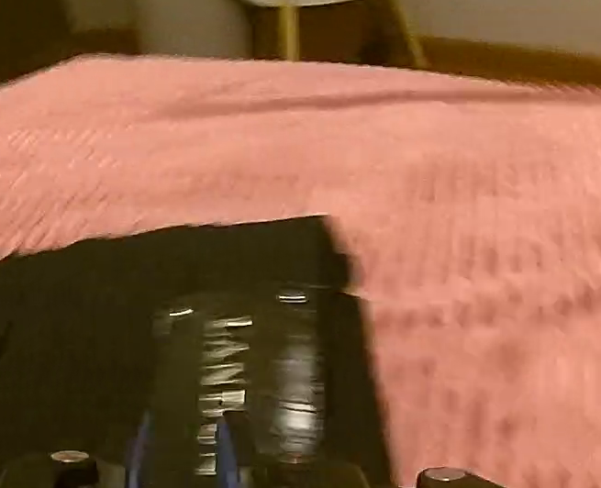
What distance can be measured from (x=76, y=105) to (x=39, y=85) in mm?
99

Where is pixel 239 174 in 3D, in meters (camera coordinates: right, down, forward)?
(-0.040, -0.045, 0.449)

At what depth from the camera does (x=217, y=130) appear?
0.509 metres

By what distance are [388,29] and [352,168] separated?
1.584 m

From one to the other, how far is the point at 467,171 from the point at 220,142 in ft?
0.585

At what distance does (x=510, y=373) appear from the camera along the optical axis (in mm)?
299

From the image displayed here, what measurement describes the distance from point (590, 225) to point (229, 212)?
0.214 m

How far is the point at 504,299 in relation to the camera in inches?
13.23

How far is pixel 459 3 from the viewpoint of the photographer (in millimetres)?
1822

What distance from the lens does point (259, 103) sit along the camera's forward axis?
0.535 m

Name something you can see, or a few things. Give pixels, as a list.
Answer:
- label (262, 362)

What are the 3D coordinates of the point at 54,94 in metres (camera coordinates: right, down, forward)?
(-0.233, -0.146, 0.624)

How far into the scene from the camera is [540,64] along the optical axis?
5.896 ft

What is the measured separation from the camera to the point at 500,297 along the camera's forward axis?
33.6cm

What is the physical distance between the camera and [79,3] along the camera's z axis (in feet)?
8.364
